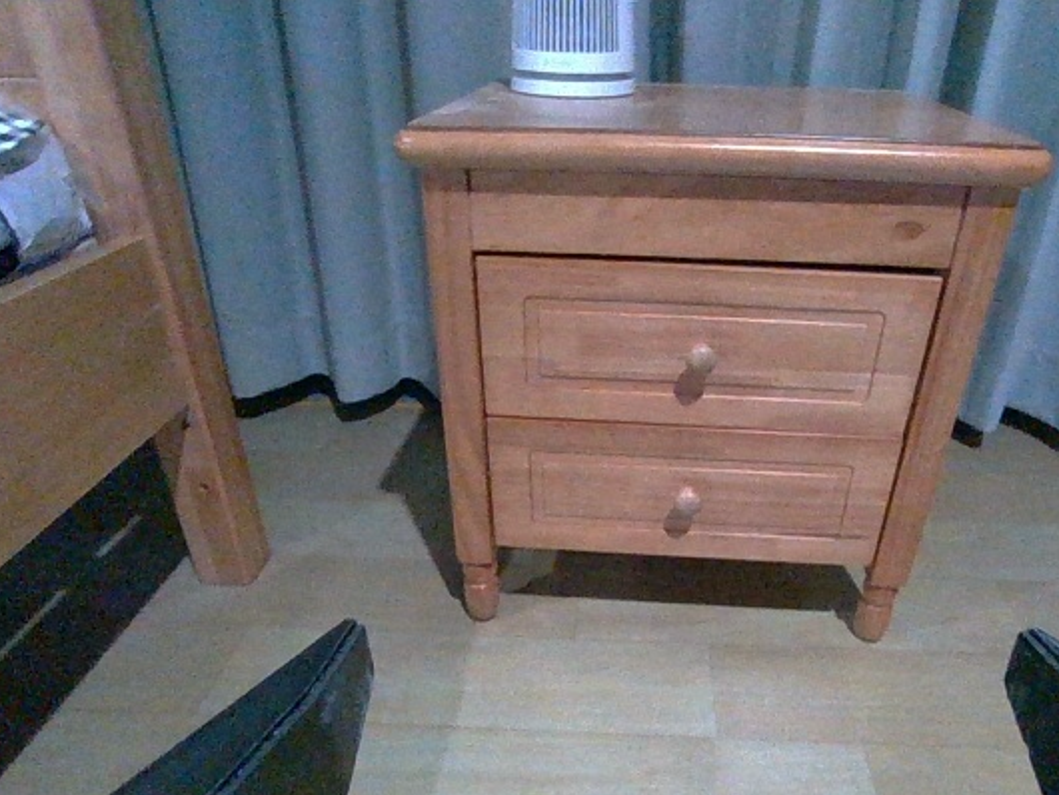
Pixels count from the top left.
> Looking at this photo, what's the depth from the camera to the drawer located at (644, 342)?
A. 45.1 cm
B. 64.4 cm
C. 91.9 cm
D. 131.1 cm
B. 64.4 cm
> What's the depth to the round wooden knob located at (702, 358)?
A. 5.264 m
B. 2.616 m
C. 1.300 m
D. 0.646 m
D. 0.646 m
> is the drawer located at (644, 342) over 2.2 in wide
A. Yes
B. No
A. Yes
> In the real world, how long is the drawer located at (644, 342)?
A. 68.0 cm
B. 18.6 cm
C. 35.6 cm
C. 35.6 cm
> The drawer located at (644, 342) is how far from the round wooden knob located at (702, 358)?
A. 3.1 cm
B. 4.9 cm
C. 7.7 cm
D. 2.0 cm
B. 4.9 cm
